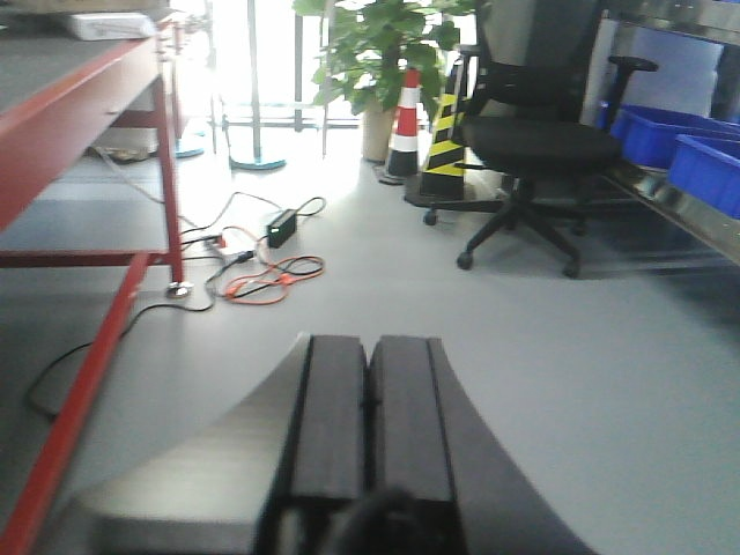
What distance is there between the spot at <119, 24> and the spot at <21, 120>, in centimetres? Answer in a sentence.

Between the spot at <119, 24> and the spot at <21, 120>, the distance is 70.0 centimetres.

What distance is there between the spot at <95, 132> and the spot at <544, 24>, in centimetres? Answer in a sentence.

Between the spot at <95, 132> and the spot at <544, 24>, the distance is 178.3 centimetres.

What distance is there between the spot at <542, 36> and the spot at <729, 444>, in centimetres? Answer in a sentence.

Between the spot at <542, 36> and the spot at <729, 444>, the distance is 155.2 centimetres.

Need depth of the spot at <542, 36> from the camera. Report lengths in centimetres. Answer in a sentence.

The z-distance from the camera to the spot at <542, 36> is 221.5 centimetres.

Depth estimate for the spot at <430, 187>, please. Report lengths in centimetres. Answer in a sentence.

In camera coordinates, the spot at <430, 187> has a depth of 258.1 centimetres.

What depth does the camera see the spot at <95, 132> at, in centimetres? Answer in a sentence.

The distance from the camera to the spot at <95, 132> is 102.6 centimetres.

